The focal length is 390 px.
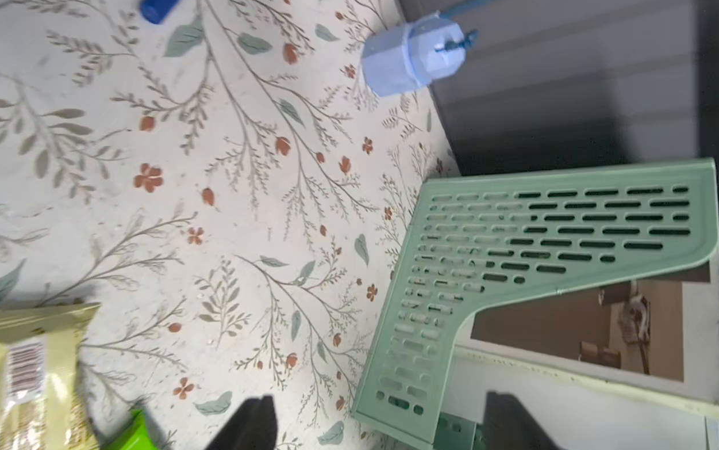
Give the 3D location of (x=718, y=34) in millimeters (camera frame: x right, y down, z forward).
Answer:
(334, -166, 334)

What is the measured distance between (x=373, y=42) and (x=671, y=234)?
0.301 m

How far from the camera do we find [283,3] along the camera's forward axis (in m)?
0.312

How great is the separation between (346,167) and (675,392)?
0.293m

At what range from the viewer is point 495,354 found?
1.088ft

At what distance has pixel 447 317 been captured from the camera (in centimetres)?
37.0

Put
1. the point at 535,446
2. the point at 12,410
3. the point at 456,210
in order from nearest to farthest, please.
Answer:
the point at 535,446
the point at 12,410
the point at 456,210

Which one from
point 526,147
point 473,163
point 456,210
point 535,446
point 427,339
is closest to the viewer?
point 535,446

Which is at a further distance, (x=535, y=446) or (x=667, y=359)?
(x=667, y=359)

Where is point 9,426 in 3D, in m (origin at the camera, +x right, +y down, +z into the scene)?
(-0.159, 0.085, 0.189)

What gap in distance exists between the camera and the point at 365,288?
398mm

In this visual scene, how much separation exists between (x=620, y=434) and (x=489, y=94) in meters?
0.366

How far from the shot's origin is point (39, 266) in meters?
0.207

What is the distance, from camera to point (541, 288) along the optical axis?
1.079 ft

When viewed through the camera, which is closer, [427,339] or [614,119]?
[427,339]

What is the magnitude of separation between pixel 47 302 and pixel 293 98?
0.207 metres

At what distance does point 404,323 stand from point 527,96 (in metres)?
0.302

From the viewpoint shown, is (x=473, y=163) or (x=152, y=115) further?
(x=473, y=163)

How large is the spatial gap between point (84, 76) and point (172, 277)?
0.120m

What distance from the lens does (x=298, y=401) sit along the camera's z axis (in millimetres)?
335

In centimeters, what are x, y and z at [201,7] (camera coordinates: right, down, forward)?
(-10.9, -14.1, 26.1)

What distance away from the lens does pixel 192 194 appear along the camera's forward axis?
0.263 m

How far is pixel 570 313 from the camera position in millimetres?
310
